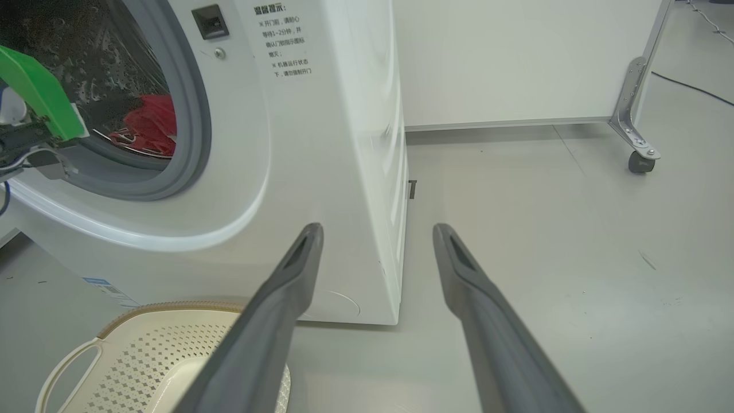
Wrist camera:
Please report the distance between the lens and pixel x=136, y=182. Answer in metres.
The depth is 0.326 metres.
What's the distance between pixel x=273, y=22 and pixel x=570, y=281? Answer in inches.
Around 22.6 inches.
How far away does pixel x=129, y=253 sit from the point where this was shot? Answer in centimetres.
Roughly 39.1 centimetres.
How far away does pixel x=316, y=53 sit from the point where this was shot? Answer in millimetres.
It's about 183 millimetres away.
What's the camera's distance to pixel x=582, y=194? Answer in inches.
About 24.7 inches from the camera.
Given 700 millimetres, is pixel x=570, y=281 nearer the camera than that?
Yes
